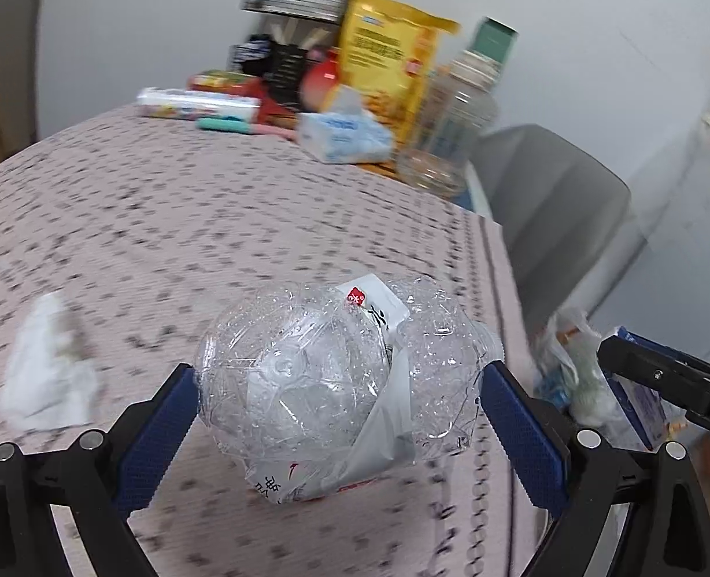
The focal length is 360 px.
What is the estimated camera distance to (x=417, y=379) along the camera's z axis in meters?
0.10

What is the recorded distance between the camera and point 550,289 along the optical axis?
2.130 ft

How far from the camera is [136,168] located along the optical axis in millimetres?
351

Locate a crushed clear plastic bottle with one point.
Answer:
(315,377)

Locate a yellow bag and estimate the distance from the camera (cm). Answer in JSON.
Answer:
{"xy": [390, 58], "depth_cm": 56.8}

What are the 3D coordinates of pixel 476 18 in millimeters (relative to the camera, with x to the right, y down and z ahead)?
(325, -685, 684)

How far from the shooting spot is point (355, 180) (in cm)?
48.6

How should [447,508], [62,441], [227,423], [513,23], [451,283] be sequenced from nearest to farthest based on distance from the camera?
[227,423], [62,441], [447,508], [451,283], [513,23]

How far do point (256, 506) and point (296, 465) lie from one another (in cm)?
10.1

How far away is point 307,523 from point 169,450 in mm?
121

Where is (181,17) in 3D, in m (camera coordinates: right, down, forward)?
(-0.545, -0.853, 0.782)

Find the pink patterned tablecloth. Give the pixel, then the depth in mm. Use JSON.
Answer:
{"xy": [222, 220], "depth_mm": 331}

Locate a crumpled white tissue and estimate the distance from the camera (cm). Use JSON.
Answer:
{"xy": [49, 370], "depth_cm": 13.8}

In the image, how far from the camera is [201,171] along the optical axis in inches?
15.26

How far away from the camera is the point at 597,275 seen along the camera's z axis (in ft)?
3.45

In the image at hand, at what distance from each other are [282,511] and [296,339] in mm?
125

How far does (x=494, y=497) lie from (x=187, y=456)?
20.2 cm

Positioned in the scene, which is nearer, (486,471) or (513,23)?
(486,471)

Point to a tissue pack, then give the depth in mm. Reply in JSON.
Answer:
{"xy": [344, 130], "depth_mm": 476}

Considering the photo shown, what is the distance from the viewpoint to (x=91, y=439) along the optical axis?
61 mm

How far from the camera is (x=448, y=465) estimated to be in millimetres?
216

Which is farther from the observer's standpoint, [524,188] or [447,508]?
[524,188]
